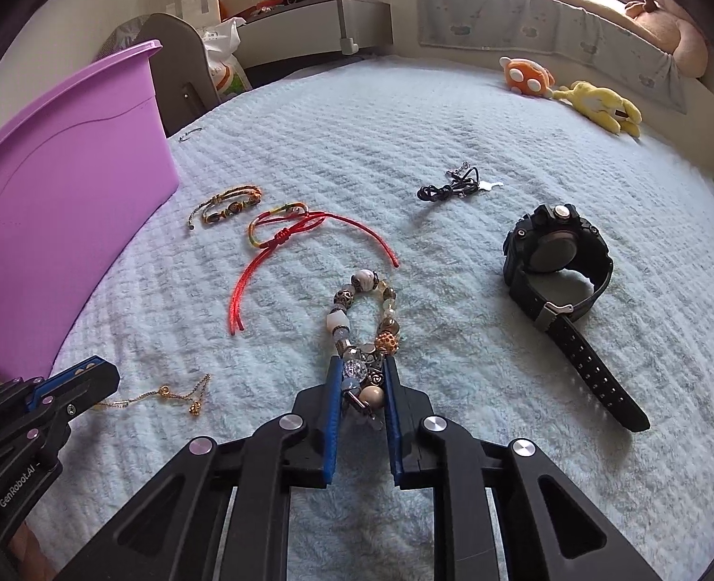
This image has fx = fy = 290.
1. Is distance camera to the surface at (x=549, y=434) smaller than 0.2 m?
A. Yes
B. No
A
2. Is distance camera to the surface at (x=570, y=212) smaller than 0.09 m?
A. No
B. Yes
A
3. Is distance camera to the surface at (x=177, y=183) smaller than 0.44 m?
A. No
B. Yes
B
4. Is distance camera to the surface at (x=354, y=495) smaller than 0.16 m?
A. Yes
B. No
A
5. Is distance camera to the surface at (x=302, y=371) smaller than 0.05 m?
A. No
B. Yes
A
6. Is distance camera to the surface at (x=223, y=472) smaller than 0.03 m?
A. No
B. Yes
A
